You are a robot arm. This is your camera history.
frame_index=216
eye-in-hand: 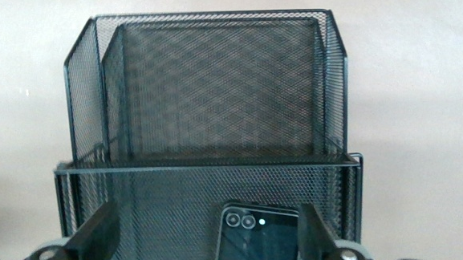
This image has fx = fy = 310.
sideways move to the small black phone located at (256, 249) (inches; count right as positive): 1.3
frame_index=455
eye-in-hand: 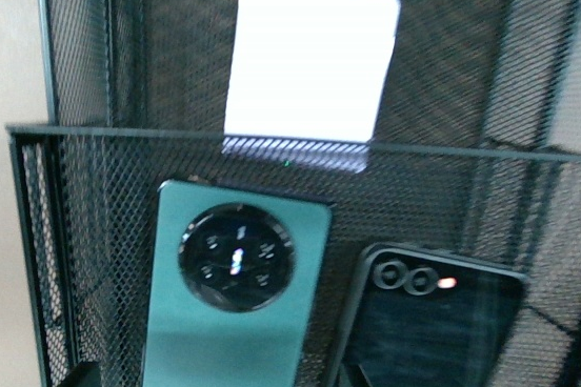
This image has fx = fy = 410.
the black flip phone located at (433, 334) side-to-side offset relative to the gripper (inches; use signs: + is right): 3.5
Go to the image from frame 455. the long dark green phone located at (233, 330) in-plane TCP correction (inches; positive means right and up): 0.1, 0.5
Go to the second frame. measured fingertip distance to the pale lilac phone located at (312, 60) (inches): 5.9
